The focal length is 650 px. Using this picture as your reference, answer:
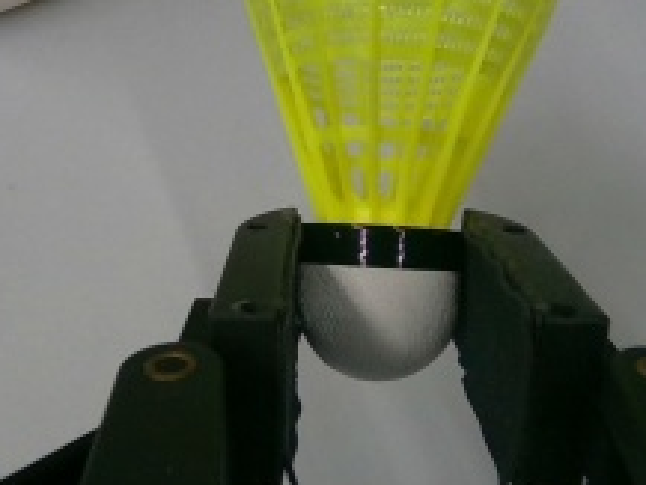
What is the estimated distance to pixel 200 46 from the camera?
0.717ft

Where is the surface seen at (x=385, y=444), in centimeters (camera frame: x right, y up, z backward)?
(1.6, -5.1, -16.7)

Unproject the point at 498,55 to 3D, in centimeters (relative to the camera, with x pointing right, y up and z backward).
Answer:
(2.2, 2.3, -7.9)

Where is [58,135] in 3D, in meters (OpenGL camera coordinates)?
(-0.088, 0.036, -0.211)

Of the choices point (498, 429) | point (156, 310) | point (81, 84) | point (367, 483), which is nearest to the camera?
point (498, 429)

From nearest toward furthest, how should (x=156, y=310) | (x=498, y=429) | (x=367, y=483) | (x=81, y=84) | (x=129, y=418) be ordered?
(x=129, y=418)
(x=498, y=429)
(x=367, y=483)
(x=156, y=310)
(x=81, y=84)

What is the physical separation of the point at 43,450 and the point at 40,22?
0.15 meters

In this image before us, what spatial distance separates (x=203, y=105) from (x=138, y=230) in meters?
0.05

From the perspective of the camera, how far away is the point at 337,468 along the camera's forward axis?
166 millimetres

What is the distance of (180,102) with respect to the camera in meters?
0.21

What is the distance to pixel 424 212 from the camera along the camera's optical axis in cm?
8.2

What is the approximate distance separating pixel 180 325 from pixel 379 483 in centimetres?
6.8

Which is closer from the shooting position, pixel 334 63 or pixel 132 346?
pixel 334 63

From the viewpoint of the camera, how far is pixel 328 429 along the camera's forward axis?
0.17 metres

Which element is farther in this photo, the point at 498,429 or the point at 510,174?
the point at 510,174

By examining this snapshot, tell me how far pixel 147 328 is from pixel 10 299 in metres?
0.04

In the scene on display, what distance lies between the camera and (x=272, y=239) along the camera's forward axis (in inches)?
3.42

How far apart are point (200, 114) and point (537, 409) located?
0.16 metres

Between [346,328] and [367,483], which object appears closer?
[346,328]

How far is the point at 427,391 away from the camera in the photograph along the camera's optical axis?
6.72 inches

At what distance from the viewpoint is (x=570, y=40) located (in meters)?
0.20

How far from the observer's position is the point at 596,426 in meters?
0.07

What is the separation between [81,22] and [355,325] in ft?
0.63
